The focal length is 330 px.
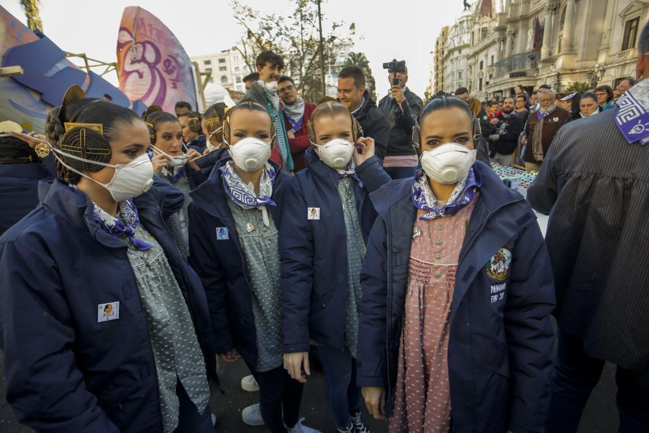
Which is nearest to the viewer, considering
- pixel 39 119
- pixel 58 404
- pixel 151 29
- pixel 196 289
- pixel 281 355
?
pixel 58 404

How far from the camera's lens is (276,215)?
2.17 metres

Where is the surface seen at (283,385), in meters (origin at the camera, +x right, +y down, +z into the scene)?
(-0.28, 1.16, 2.29)

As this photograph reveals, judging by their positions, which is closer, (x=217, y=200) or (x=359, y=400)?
(x=217, y=200)

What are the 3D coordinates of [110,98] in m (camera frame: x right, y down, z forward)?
(-4.91, -2.70, 7.62)

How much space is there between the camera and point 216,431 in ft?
8.63

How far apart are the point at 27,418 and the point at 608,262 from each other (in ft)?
8.35

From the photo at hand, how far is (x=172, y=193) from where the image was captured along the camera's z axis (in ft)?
6.83

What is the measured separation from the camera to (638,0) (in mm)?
26938

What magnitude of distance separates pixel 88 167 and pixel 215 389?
98.3 inches

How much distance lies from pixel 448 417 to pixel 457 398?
16 cm

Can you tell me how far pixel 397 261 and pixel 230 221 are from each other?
1.05 meters

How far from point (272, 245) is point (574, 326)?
1.79 meters

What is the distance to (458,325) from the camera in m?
1.42

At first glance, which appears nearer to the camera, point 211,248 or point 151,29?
point 211,248

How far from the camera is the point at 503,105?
12312 mm

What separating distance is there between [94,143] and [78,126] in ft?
0.29

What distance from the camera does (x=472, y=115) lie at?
1.72 m

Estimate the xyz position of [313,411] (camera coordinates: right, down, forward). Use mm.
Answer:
(-89, 1613, 2758)

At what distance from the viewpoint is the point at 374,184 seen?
6.98 ft

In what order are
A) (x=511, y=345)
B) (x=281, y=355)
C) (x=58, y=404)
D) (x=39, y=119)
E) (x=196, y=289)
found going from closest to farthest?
1. (x=58, y=404)
2. (x=511, y=345)
3. (x=196, y=289)
4. (x=281, y=355)
5. (x=39, y=119)

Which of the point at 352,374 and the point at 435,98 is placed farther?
the point at 352,374

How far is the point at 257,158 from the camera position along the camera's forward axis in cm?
211
